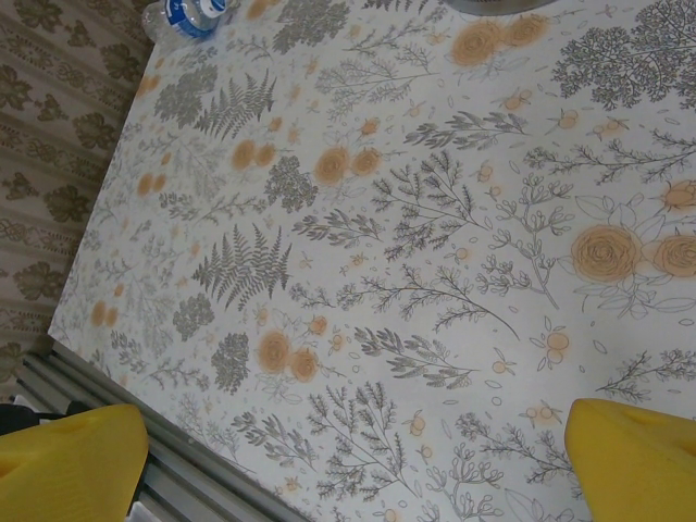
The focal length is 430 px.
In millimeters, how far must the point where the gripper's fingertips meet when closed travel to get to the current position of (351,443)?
272

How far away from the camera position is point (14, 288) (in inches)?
27.42

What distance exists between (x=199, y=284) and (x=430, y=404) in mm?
314

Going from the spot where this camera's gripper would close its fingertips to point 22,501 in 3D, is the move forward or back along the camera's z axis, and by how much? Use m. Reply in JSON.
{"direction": "back", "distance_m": 0.033}

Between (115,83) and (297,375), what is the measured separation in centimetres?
70.5

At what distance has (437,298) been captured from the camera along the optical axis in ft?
1.09

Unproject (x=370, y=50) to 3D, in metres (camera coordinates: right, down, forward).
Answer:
(0.020, -0.222, 0.447)

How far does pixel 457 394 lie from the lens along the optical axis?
0.31 m

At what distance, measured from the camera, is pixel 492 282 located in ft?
1.02

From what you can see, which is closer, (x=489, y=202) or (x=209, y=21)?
(x=489, y=202)

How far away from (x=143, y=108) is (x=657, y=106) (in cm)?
72.5

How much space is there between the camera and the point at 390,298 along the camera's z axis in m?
0.36

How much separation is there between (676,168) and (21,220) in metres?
0.86

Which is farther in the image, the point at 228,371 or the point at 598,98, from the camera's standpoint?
the point at 228,371

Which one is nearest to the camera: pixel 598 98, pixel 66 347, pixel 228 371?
pixel 598 98

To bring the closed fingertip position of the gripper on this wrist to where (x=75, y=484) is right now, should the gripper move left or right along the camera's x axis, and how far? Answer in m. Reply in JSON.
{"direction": "left", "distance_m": 0.048}

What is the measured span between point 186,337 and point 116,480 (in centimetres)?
43.6

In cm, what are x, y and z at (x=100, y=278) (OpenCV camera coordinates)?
(-38.3, 2.8, 64.3)

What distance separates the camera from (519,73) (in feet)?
1.13

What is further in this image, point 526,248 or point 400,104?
point 400,104

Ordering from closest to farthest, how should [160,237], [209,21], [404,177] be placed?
[404,177]
[160,237]
[209,21]

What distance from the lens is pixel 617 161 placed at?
11.29 inches

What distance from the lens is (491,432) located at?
286 millimetres

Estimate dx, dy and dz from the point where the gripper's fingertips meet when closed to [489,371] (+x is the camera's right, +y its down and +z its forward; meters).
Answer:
(0.096, 0.042, 0.204)

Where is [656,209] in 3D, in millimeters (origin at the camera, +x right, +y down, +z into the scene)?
(194, -33, 266)

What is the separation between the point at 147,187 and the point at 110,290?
0.531 ft

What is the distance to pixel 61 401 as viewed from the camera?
2.007 ft
